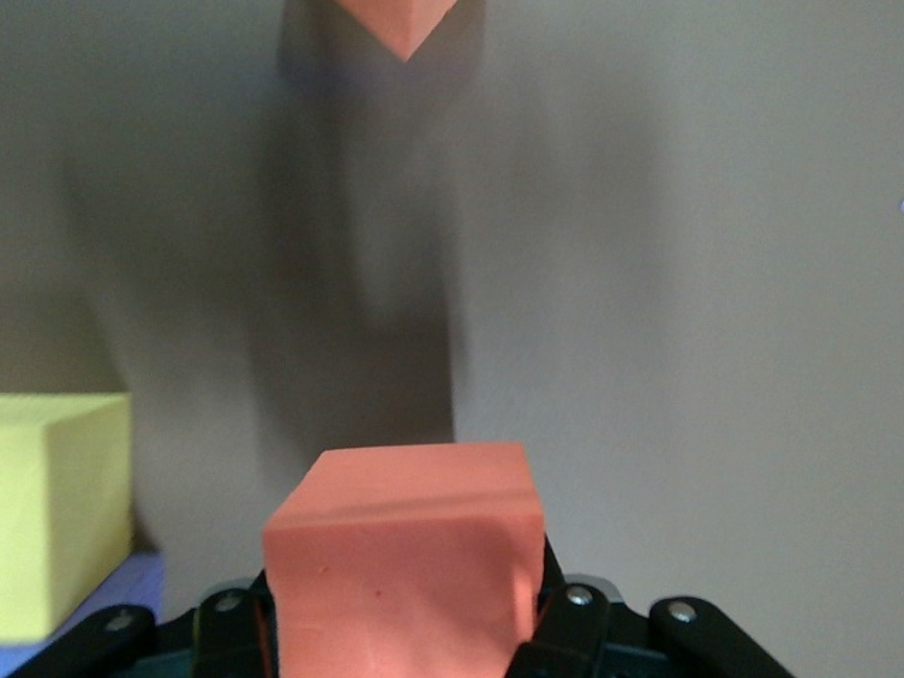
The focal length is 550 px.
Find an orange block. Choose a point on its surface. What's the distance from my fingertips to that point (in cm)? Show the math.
Where the fingertips would meet: pixel (419, 540), depth ≈ 16.4 cm
Orange block: pixel (403, 551), depth ≈ 11.4 cm
Forward = object depth − fingertip depth = 11.4 − 16.4 = -5.0 cm
Right of the fingertips ≈ 0.0 cm
Down from the fingertips ≈ -1.6 cm
Distance = √(forward² + right² + down²) = √((-5.0)² + 0.0² + (-1.6)²) = 5.2 cm
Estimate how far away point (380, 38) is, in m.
0.226
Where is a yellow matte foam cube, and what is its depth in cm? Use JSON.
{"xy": [64, 444], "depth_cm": 16.9}
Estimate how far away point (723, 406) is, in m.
0.259
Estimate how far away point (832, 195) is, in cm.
26.5
